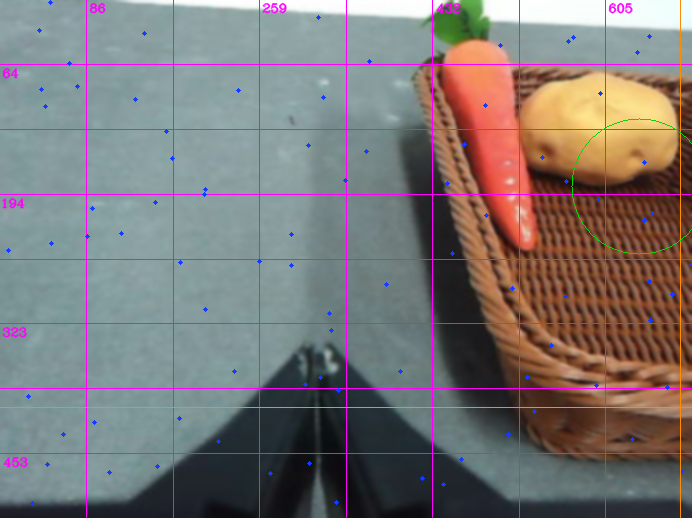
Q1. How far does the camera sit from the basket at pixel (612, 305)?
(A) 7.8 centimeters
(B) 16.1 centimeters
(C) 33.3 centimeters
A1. C

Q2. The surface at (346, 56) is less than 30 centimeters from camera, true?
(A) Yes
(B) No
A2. B

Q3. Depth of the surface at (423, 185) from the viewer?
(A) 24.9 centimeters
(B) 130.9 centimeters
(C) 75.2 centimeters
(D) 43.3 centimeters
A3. D

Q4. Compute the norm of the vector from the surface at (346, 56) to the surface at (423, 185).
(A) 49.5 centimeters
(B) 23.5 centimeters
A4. B

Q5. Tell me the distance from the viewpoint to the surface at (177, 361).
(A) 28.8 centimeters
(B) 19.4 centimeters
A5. A

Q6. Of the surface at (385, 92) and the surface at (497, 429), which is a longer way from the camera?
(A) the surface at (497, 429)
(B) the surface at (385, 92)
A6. B

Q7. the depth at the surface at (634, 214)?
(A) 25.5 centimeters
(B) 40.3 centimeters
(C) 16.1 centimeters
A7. B

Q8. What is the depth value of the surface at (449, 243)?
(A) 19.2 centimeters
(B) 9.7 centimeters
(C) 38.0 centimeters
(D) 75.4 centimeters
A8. C

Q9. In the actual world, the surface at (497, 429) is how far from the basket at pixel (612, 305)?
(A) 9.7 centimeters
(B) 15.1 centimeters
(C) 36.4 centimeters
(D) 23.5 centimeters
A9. A

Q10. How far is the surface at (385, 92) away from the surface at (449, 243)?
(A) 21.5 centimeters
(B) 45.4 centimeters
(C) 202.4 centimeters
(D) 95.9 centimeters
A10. A

